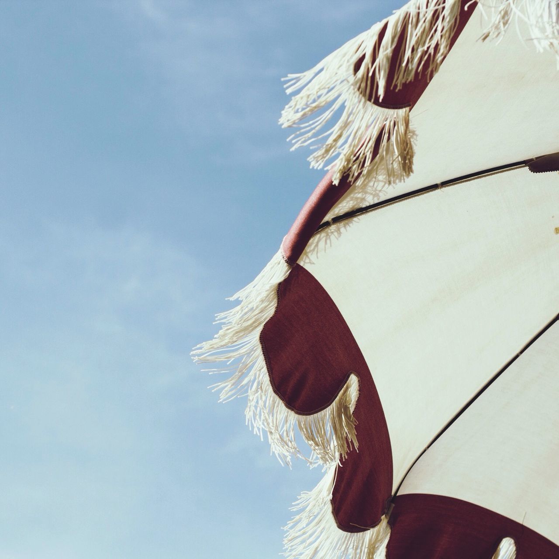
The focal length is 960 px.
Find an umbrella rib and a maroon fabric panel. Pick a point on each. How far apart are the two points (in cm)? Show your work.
Umbrella rib: at (422, 191), depth ≈ 207.0 cm
Maroon fabric panel: at (318, 383), depth ≈ 213.5 cm
Gap in the image plane ≈ 47.6 cm
Depth gap = 213.5 - 207.0 = 6.5 cm
Distance = √(gap in the image plane² + depth gap²) = √(47.6² + 6.5²) = 48.0 cm
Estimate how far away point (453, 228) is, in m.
2.13
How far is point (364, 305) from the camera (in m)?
2.12
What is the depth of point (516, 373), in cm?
228.7
